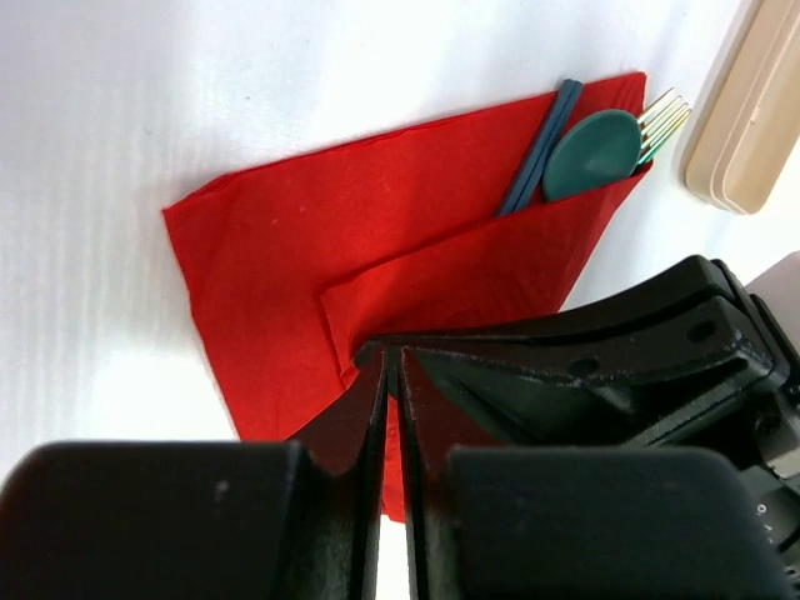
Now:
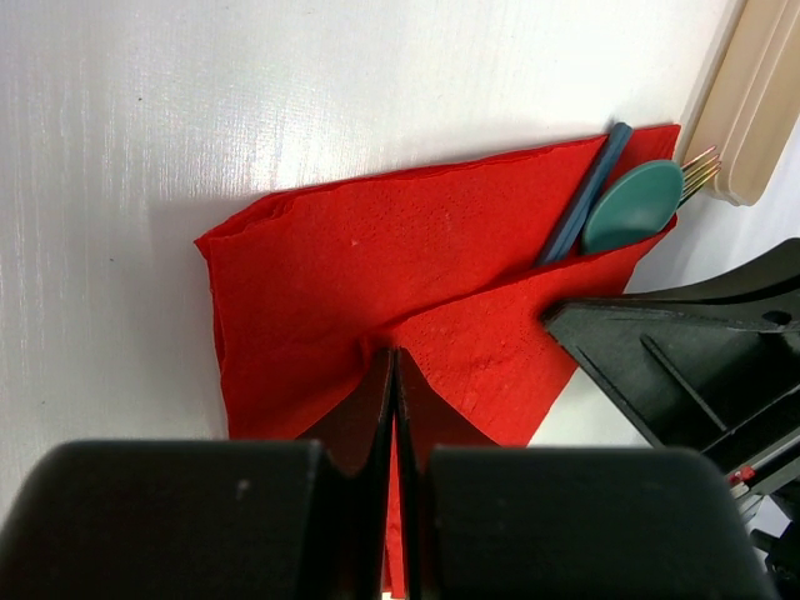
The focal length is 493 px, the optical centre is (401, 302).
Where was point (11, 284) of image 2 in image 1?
[153, 215]
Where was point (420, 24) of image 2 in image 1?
[439, 53]
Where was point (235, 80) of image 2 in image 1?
[303, 90]
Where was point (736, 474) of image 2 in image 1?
hidden
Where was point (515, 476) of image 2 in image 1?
on the gripper
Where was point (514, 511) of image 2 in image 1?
on the gripper
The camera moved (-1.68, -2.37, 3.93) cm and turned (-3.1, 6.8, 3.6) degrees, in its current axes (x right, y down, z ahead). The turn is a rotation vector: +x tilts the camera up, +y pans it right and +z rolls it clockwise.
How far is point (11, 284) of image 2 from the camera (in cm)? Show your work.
Match in image 1: (153, 215)
Lens distortion: small
Corrected for the turn = (153, 215) rotated by (3.1, -6.8, -3.6) degrees = (65, 199)
Shift in y = 199 − 284 = -85 px
Pixels from centre = 199 − 302 = -103 px
Depth = (focal length × move down − pixels from centre × move ahead) / shift = (493 × (-2.37) − (-103) × 3.93) / (-85) = (-1168.41 − (-404.79)) / (-85) = -763.62 / (-85) = 9.0 cm
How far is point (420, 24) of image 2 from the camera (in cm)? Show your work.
Match in image 1: (439, 53)
Lens distortion: small
Corrected for the turn = (439, 53) rotated by (3.1, -6.8, -3.6) degrees = (364, 18)
Shift in x = 364 − 420 = -56 px
Pixels from centre = 364 − 401 = -37 px
Depth = (focal length × move right − pixels from centre × move ahead) / shift = (493 × (-1.68) − (-37) × 3.93) / (-56) = (-828.24 − (-145.41)) / (-56) = -682.83 / (-56) = 12.2 cm
